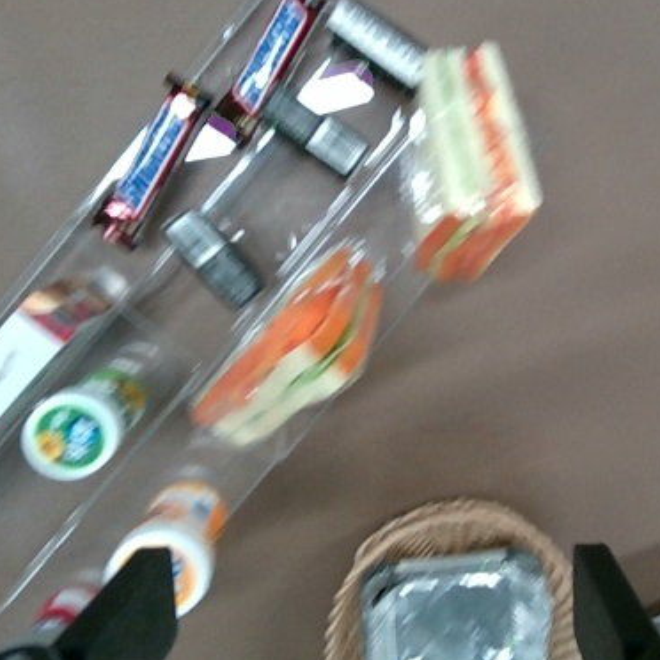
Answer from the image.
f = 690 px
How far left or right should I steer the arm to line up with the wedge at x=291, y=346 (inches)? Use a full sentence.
The sideways correction needed to align the end effector with the wedge at x=291, y=346 is 2.4 inches to the left.
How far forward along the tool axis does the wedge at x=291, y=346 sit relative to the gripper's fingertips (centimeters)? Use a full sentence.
Ignoring sideways offset, the wedge at x=291, y=346 is ahead of the fingertips along the approach axis by 21.6 centimeters.
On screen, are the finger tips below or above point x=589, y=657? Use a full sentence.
In the shot, the finger tips are above point x=589, y=657.
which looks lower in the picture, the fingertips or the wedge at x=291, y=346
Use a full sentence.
The fingertips are lower in the picture.
